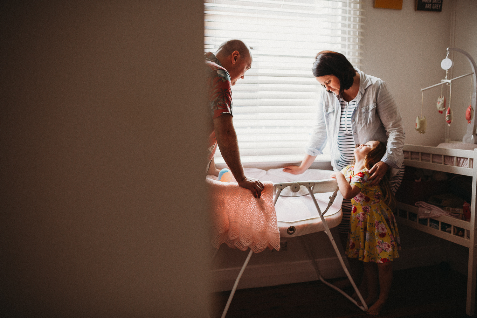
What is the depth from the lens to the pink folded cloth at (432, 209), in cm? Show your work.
Opposite edges: (417, 214), (448, 214)
Real size parallel to the image plane ≈ 19.0 cm
Apparent size = 448 - 417 = 31 px
Focal length ≈ 270 px
Distance from the camera = focal length × real size / apparent size = 270 × 19.0 / 31 = 165.5 cm
